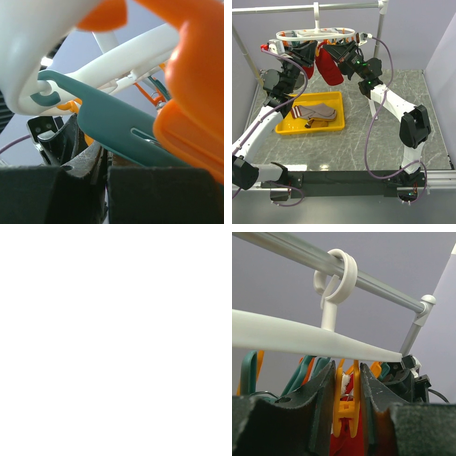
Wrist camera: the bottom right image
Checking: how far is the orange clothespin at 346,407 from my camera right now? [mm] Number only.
144
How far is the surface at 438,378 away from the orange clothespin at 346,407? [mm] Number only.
748
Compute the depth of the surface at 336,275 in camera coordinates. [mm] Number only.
191
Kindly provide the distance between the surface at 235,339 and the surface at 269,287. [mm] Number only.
426
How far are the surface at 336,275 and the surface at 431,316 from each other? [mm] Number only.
751
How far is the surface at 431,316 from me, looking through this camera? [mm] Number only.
816
